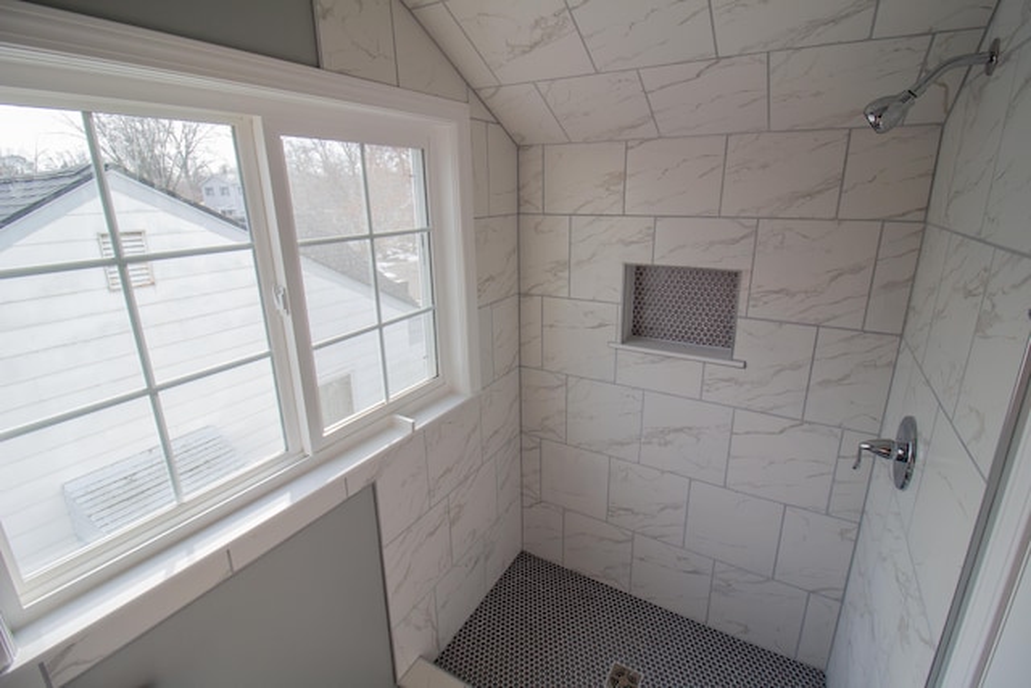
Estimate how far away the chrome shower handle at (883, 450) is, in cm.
131.8
